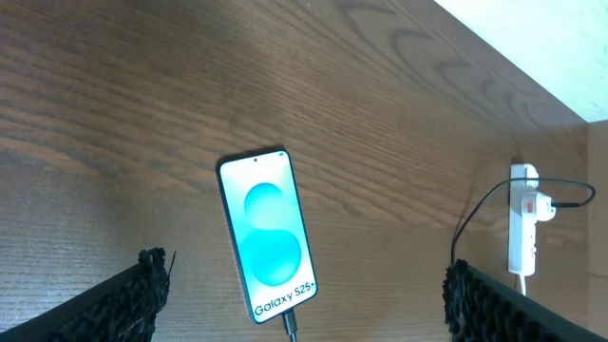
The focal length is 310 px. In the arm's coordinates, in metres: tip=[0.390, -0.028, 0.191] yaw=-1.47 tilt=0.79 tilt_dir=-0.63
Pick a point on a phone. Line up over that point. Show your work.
Phone: at (256, 179)
Spot straight below the gripper: (173, 230)
Gap right in the picture ≈ 0.070 m
Gap up in the picture ≈ 0.047 m
Picture right, in the arm's axes = (cos(yaw), sin(yaw)) = (cos(-1.47), sin(-1.47)) = (0.101, -0.995)
Picture up, in the arm's axes = (-sin(yaw), cos(yaw)) = (0.995, 0.101)
Move = gap right × picture right + gap up × picture up = 0.070 × (0.101, -0.995) + 0.047 × (0.995, 0.101) = (0.054, -0.065) m
Goal = tip + move = (0.390, -0.028) + (0.054, -0.065) = (0.444, -0.093) m
Length of the move = √(0.054² + (-0.065)²) = 0.085 m
Lined up before moving (within 0.02 m)? 0.085 ≥ 0.02, so no
